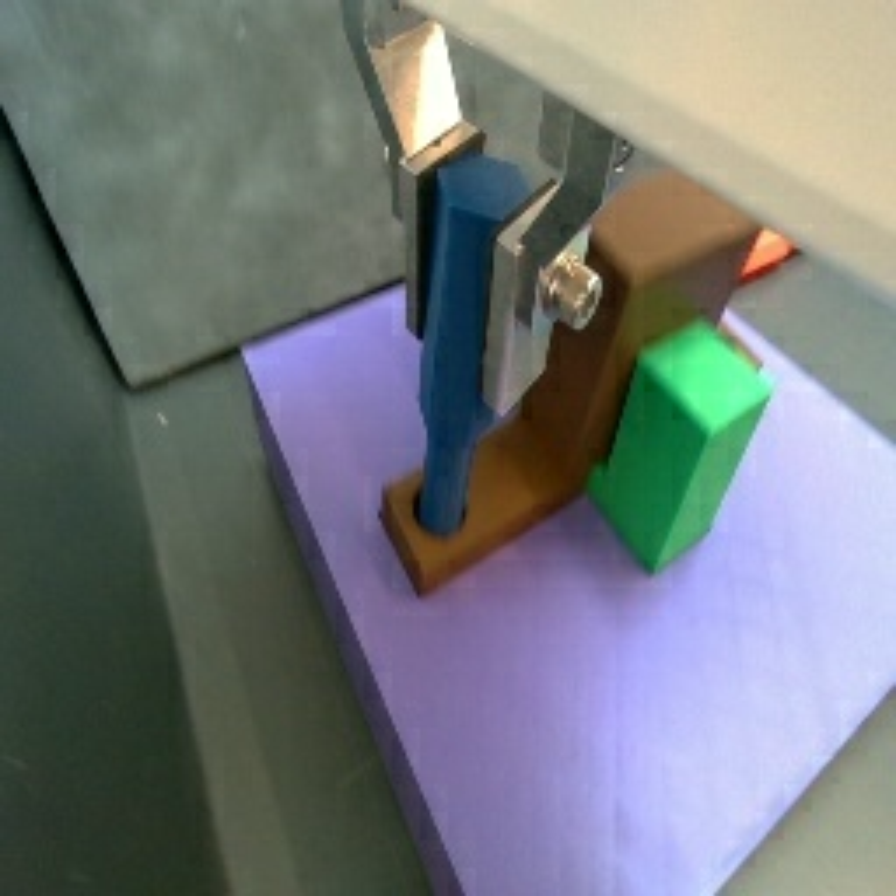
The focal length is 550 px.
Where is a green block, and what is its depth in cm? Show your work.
Position in the image: (694, 407)
Opposite edges: (622, 421), (733, 471)
Apparent span = √((733 − 622)² + (471 − 421)²) = 122 px
Actual span ≈ 3.9 cm
Depth = focal length × actual span / apparent span = 550 × 3.9 / 122 = 17.6 cm
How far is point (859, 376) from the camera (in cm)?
34.8
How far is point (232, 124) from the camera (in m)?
0.336
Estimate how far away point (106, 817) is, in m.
0.149
